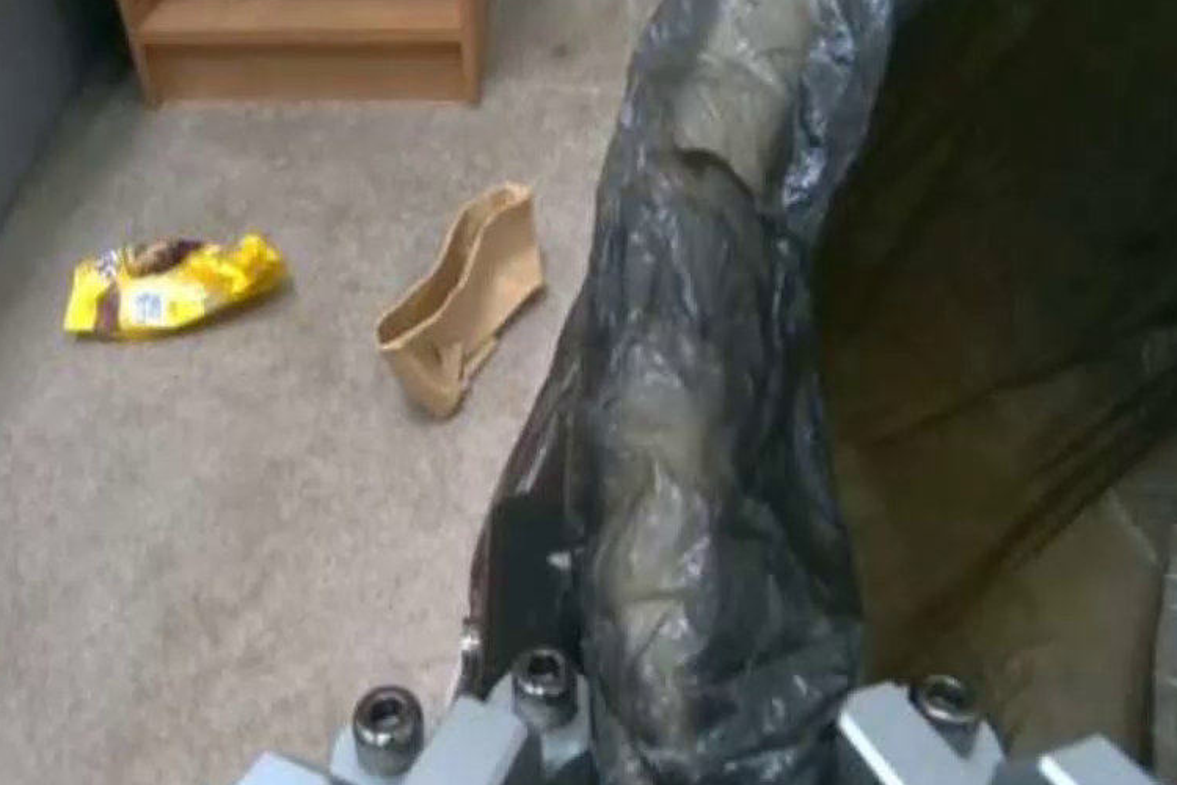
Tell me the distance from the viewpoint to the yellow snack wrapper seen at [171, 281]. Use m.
0.664
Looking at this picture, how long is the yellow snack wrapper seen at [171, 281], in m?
0.189
